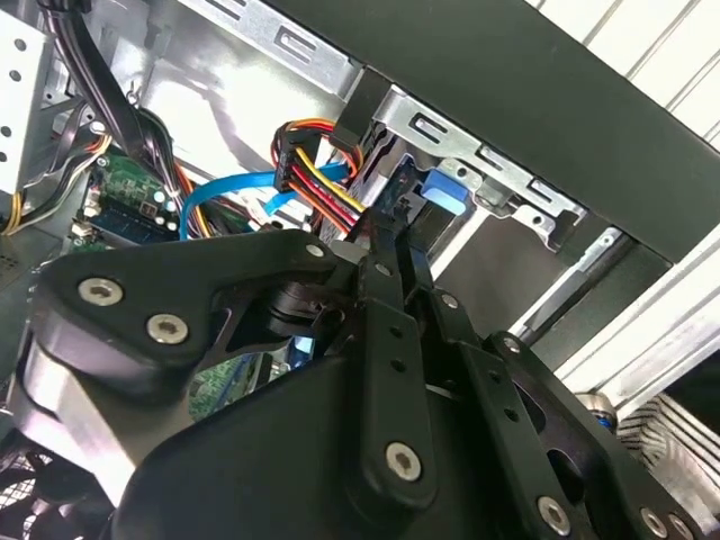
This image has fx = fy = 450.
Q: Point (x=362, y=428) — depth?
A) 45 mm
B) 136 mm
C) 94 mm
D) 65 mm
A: D
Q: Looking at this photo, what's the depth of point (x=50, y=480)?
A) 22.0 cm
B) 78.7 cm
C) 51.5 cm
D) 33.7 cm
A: D
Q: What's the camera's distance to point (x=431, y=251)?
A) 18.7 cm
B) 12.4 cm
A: A
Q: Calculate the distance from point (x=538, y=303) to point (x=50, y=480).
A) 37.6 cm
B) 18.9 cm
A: A
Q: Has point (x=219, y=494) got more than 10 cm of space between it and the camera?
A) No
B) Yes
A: A
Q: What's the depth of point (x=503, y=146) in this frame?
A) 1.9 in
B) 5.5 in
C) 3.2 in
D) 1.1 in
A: B
